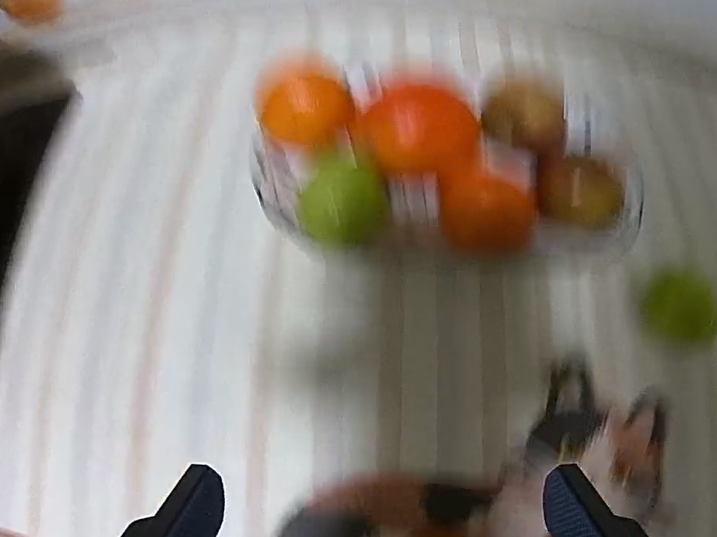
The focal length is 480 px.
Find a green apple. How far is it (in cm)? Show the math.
Location: (340, 208)
Edges: (297, 201), (388, 201)
Size in pixels = 388 - 297 = 91 px
Physical size ≈ 5.2 cm
Distance = focal length * physical size / size in pixels = 480 * 5.2 / 91 = 27.4 cm
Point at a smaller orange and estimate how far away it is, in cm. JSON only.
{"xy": [306, 107], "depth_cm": 27.1}
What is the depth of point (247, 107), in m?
0.349
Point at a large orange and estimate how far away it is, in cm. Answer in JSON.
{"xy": [418, 131], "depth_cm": 26.4}
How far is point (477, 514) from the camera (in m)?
0.268
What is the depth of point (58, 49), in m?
0.359
